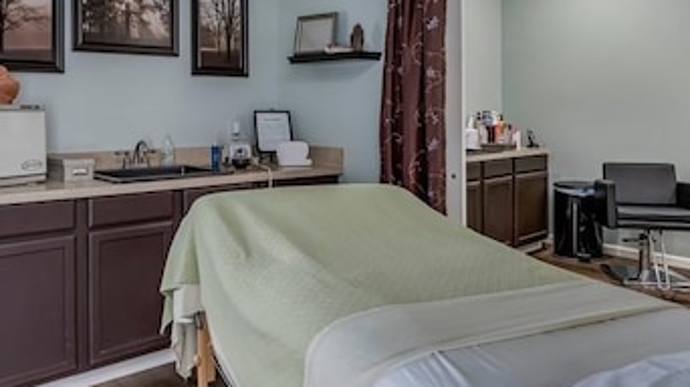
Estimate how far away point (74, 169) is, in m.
2.709
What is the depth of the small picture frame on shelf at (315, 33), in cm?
345.6
